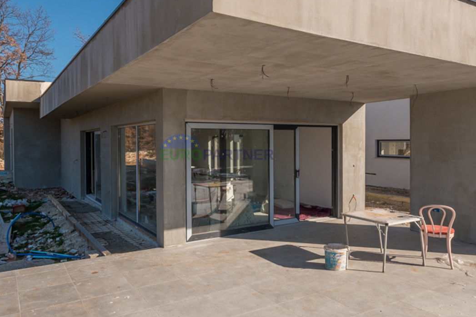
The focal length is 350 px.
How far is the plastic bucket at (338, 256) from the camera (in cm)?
432.0
